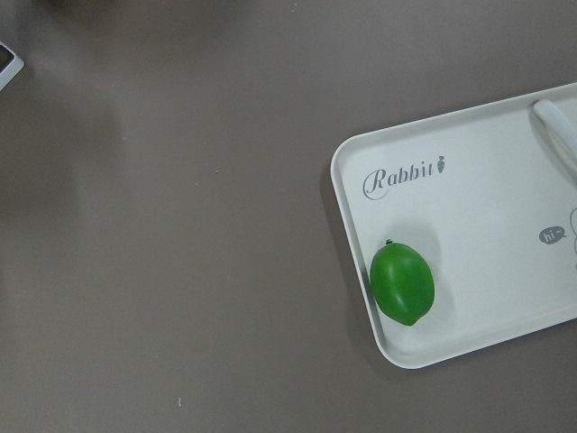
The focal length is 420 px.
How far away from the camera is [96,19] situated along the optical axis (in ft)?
1.302

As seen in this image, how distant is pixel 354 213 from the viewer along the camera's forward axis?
1.306 feet

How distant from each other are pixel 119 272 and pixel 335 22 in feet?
1.043

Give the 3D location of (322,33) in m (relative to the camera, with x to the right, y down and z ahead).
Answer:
(0.033, -0.184, 0.416)

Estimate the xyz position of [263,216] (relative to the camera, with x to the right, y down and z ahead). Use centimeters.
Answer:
(-2.4, -0.2, 39.1)

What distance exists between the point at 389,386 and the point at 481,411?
0.092 meters

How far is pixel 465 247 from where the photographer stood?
15.91 inches

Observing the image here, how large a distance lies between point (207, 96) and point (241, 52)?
0.054 meters

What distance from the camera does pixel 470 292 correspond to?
0.400 metres

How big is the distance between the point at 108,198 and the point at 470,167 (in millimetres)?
345

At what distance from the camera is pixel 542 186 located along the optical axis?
1.372 feet

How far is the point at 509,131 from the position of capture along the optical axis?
0.422m

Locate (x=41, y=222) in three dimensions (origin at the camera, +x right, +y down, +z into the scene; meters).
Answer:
(-0.220, 0.003, 0.373)

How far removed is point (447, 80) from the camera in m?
0.423

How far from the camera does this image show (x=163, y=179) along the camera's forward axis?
0.386m

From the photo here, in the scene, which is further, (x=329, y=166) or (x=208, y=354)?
(x=329, y=166)

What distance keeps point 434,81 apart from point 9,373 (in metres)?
0.475

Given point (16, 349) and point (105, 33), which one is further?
point (105, 33)

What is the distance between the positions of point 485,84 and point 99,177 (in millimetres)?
388

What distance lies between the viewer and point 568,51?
43.9 cm
